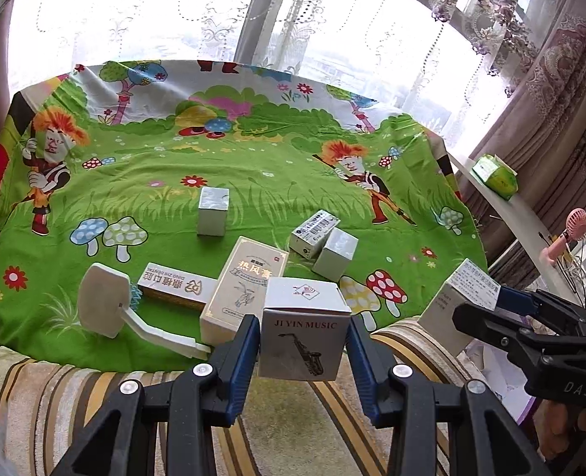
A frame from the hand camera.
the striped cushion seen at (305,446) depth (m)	0.11
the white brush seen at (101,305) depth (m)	0.17
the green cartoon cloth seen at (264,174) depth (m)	0.42
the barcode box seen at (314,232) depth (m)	0.32
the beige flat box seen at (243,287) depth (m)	0.20
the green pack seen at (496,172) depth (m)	0.54
